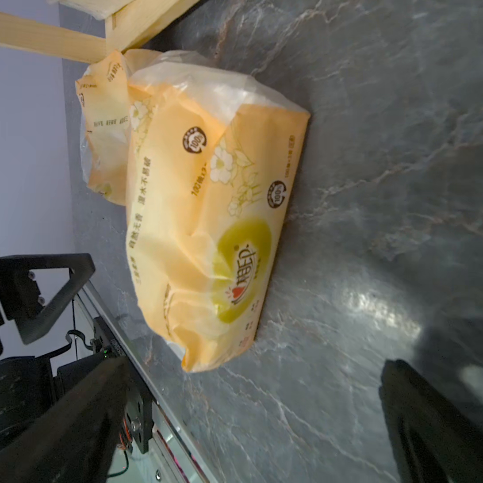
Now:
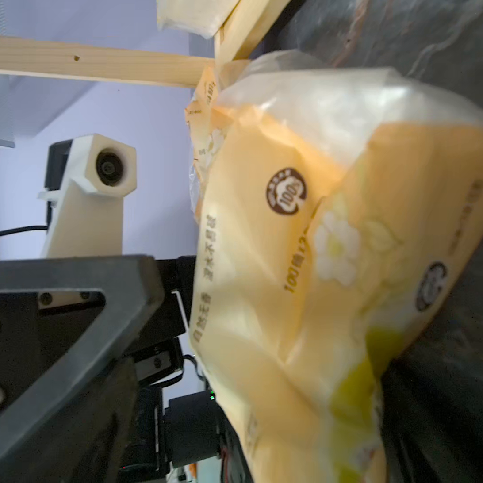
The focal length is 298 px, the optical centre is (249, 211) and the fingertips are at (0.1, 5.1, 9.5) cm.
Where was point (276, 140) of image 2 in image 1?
[189, 109]
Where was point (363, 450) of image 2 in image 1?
[229, 289]
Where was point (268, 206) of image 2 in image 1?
[183, 148]
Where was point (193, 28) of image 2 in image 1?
[86, 10]
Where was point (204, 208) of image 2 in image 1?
[140, 153]
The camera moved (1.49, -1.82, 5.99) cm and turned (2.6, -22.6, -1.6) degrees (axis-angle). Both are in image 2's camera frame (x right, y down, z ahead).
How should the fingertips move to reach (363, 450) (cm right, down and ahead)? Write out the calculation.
In image 1: (229, 289)
Lens distortion: small
Corrected for the turn = (229, 289) rotated by (-2.6, 22.6, 1.6) degrees = (348, 309)
Disparity in y = 309 - 450 = -141 px
Pixels from centre = 309 - 211 = 98 px
Depth = (focal length · move down - pixels from centre · move ahead) / disparity = (298 · (-1.82) - 98 · 5.99) / (-141) = (-542.36 - 587.02) / (-141) = -1129.38 / (-141) = 8.0 cm
Right of the camera ≈ 3.1 cm
Down from the camera ≈ 6.0 cm
From the fingertips = (right, down, depth) - fingertips = (3.1, 6.0, 8.0) - (0.1, 5.1, 9.5) = (3.0, 0.9, -1.5) cm
Between the fingers? maybe
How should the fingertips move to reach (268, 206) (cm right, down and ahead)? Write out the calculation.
In image 1: (183, 148)
Lens distortion: small, but non-square pixels can throw off triangulation
Estimated depth ≈ 7.5 cm
Right of the camera = (x - centre x) · depth / focal length = (268 - 249) · 7.5 / 298 = 0.5 cm
Down from the camera = (y - centre y) · depth / focal length = (206 - 211) · 7.5 / 298 = -0.1 cm
From the fingertips = (right, down, depth) - fingertips = (0.5, -0.1, 7.5) - (0.1, 5.1, 9.5) = (0.4, -5.2, -2.0) cm
Between the fingers? no
